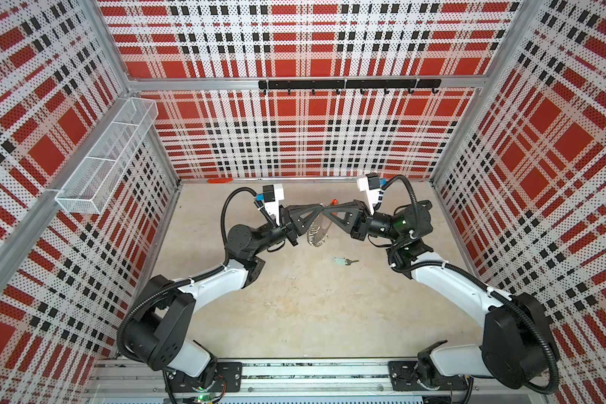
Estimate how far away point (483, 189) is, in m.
0.970
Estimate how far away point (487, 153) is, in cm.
95.4
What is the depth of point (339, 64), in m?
0.898
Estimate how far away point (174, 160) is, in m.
1.208
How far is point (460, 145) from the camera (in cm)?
109.3
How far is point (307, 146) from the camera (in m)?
1.179
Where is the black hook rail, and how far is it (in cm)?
(435, 85), 90.9 cm
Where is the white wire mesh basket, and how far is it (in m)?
(87, 193), 0.693 m
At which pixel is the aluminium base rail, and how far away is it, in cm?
(275, 390), 73.8 cm
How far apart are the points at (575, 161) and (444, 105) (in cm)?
46.0
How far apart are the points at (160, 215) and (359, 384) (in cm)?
97.3
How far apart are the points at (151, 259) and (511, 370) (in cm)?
107.4
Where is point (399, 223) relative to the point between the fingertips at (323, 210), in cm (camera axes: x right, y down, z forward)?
15.8, 2.7, -5.9
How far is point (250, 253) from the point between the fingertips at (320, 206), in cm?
20.0
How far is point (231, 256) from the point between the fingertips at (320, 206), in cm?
24.1
